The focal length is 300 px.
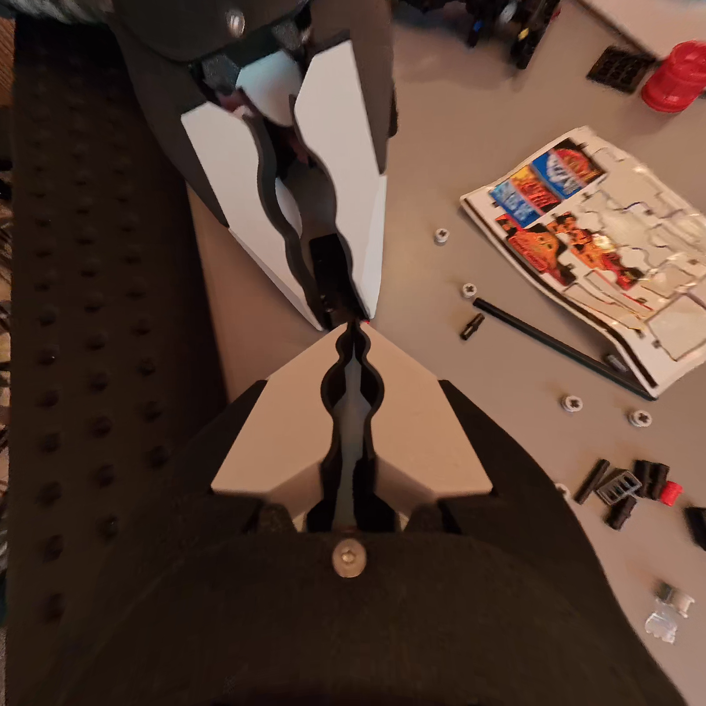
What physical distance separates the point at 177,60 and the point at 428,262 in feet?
0.443

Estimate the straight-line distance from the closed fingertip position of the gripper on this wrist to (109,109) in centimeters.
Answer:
21.8

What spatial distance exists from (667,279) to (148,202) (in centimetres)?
29.1

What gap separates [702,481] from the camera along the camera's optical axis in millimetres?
132

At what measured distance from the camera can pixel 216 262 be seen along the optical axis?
180mm

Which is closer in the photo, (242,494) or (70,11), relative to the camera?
(242,494)

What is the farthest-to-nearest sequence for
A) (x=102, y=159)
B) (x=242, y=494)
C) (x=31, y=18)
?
(x=31, y=18) > (x=102, y=159) > (x=242, y=494)

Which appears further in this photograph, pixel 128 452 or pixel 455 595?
pixel 128 452

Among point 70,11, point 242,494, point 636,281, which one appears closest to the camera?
point 242,494

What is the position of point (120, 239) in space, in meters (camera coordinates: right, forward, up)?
(-0.129, 0.164, 0.063)

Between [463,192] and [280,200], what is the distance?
0.370 feet

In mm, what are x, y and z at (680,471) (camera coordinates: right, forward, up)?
(148, 134, -54)

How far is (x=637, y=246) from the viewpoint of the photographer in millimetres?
166

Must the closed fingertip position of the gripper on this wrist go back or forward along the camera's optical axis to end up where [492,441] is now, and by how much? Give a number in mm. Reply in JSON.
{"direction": "back", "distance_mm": 77}

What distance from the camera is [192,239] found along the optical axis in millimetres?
180

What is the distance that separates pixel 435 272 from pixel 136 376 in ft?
0.540

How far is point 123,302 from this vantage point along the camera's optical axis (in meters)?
0.153

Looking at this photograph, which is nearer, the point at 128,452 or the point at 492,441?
the point at 492,441

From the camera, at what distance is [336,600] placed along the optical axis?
0.045m

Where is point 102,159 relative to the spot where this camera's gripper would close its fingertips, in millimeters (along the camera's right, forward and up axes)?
(-154, 29, 104)

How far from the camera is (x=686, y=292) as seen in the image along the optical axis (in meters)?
0.153

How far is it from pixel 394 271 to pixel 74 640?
6.67 inches

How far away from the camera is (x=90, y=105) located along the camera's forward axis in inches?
7.66

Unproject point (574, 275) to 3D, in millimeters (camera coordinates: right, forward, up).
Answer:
(121, 162, 43)

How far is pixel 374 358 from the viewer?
105mm

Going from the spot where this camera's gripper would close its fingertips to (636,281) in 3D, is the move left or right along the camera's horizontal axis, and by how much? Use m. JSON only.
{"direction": "right", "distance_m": 0.152}

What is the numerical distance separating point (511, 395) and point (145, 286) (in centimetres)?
19.7
